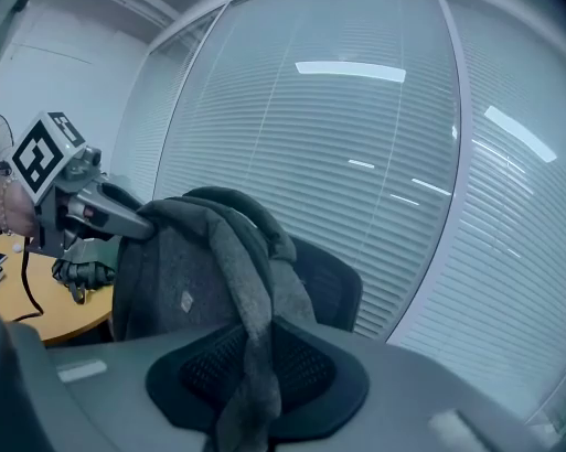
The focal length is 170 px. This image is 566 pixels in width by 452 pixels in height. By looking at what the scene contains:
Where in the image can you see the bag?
(177, 283)

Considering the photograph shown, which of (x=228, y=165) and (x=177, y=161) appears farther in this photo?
(x=177, y=161)

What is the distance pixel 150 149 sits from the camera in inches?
27.60

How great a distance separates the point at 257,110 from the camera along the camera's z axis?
475 millimetres

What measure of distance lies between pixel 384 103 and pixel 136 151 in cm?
126.5

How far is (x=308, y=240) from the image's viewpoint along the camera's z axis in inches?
16.14

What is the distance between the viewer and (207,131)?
0.549m

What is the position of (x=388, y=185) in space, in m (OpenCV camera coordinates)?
(0.234, -0.090, 0.342)

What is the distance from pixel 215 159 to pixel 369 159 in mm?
466

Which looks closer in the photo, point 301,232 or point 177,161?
point 301,232

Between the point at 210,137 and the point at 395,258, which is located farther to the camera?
the point at 210,137

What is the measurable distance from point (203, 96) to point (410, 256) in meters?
0.892

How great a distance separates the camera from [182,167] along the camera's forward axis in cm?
59.7

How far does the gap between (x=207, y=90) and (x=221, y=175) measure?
41.9 centimetres

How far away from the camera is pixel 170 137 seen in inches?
24.83

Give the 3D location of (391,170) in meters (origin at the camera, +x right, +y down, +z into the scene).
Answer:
(0.241, -0.125, 0.340)

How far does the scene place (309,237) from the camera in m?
0.409

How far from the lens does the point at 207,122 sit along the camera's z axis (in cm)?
54.9
